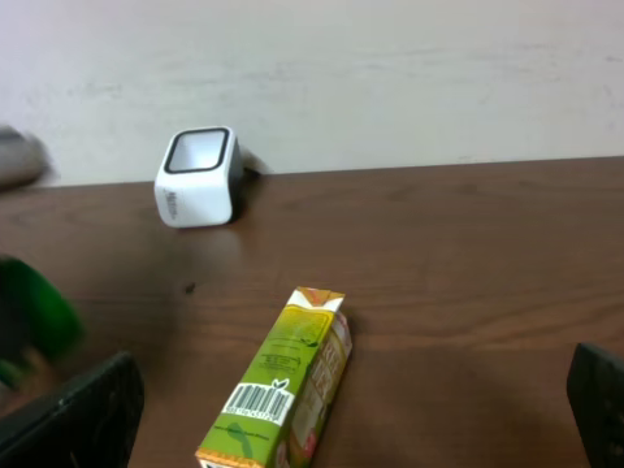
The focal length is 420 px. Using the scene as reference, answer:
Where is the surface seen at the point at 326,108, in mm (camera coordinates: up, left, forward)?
(171, -22, 575)

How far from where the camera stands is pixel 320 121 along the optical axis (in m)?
0.58

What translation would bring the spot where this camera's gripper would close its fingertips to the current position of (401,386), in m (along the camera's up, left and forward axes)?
(-0.070, -0.053, 0.189)

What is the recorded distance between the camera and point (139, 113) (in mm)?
620

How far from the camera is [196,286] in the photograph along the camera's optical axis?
418 millimetres

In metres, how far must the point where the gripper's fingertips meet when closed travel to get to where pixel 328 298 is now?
0.20

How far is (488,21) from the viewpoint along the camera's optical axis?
48.8 centimetres

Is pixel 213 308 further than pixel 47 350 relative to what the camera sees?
Yes

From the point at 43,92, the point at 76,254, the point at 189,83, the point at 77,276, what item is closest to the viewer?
the point at 77,276

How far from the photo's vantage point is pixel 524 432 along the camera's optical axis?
24.2 centimetres

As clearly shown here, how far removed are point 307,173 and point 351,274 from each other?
0.26 meters

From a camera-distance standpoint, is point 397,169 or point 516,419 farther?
point 397,169

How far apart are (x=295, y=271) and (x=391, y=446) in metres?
0.20

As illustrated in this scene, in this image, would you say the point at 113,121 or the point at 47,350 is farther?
the point at 113,121

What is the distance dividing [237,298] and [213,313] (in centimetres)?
2.6

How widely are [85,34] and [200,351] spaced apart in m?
0.47

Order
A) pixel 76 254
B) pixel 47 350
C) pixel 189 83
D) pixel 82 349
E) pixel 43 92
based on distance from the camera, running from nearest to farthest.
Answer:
pixel 47 350
pixel 82 349
pixel 76 254
pixel 189 83
pixel 43 92

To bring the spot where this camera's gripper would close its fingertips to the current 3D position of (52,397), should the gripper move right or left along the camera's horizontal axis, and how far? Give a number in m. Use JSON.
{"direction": "left", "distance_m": 0.054}

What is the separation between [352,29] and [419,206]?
234 mm

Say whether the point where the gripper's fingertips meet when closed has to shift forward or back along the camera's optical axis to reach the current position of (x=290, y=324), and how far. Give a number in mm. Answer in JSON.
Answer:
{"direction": "forward", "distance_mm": 174}

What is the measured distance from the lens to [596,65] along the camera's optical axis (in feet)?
1.61

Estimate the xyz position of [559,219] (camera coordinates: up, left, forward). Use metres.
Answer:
(0.016, -0.268, 0.432)

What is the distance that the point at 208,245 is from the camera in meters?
0.48

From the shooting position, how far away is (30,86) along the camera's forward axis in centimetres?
62.5

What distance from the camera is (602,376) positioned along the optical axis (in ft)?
0.26

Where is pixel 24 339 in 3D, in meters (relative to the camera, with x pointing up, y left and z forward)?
(-0.053, 0.144, 0.223)
